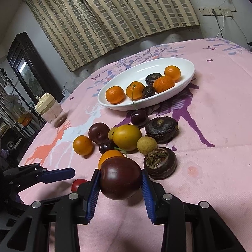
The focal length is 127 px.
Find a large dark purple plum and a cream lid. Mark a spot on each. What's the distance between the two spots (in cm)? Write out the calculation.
Large dark purple plum: pixel (120, 180), depth ≈ 9.9 cm
Cream lid: pixel (45, 101), depth ≈ 36.3 cm
Offset in the image plane ≈ 30.2 cm
Depth offset = 36.3 - 9.9 = 26.4 cm
Total distance = √(offset in the image plane² + depth offset²) = √(30.2² + 26.4²) = 40.1 cm
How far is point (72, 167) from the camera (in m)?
0.227
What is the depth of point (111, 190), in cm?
10.1
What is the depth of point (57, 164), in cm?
25.7
